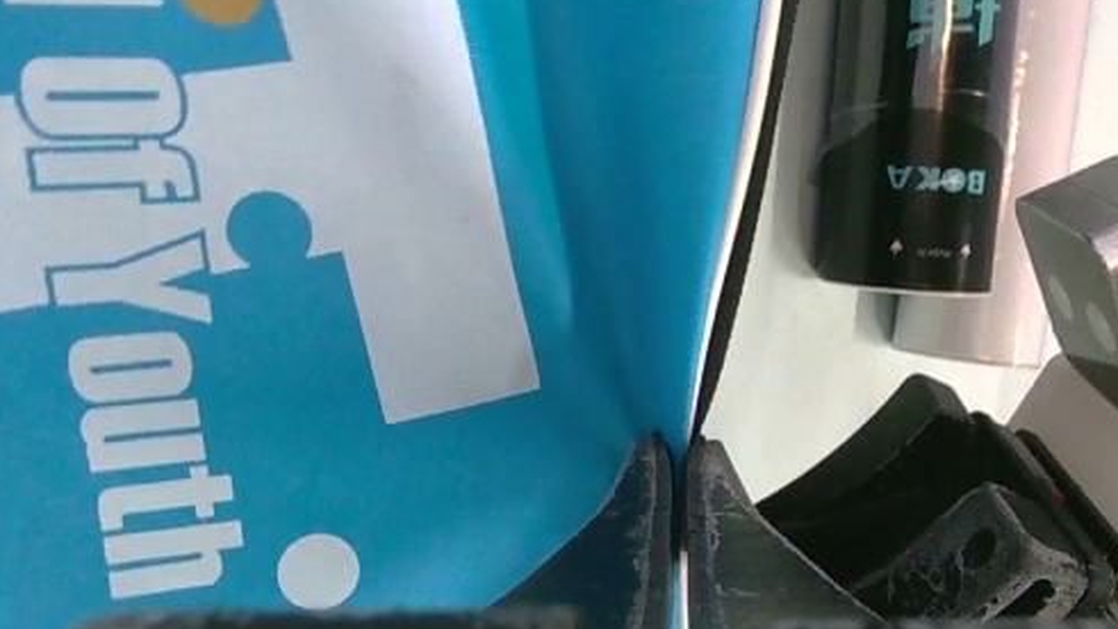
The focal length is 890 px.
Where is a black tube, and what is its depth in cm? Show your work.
Pixel: (923, 90)
Opposite edges: (838, 36), (1008, 52)
Size in pixels = √((1008 - 838)² + (52 - 36)²) = 171 px
Physical size ≈ 6.1 cm
Distance from the camera = focal length × physical size / size in pixels = 890 × 6.1 / 171 = 31.7 cm
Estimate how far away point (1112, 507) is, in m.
0.178
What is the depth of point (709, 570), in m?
0.092
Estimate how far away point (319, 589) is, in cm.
15.4
